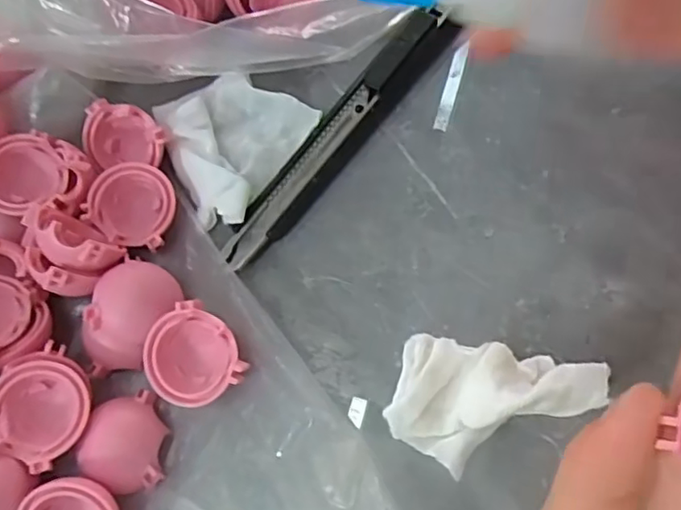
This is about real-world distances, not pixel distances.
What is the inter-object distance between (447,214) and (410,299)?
0.107 feet

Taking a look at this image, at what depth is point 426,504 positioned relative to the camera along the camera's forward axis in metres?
0.182

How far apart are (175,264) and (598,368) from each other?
0.462 feet

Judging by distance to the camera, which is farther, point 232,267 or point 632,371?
point 232,267

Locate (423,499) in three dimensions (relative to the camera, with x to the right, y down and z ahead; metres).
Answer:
(0.024, 0.071, 0.183)

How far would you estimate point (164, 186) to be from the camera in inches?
8.74

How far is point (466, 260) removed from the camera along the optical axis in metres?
0.207

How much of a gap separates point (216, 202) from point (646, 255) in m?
0.141

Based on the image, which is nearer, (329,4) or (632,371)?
(632,371)

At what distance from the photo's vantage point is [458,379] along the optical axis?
184 mm

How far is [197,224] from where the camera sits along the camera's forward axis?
0.223m

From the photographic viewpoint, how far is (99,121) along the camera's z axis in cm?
22.9

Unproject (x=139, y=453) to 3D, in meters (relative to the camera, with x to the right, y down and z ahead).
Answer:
(-0.062, 0.061, 0.193)

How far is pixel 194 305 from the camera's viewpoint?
0.198 meters

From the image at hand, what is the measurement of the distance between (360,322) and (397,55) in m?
0.097

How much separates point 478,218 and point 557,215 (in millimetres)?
25

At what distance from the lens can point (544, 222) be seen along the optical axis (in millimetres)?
207

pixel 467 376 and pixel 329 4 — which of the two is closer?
pixel 467 376

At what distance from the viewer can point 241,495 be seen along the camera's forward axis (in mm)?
188

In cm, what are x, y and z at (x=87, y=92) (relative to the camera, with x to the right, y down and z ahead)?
(-9.3, -6.0, 23.0)

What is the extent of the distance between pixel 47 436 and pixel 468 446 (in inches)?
5.04
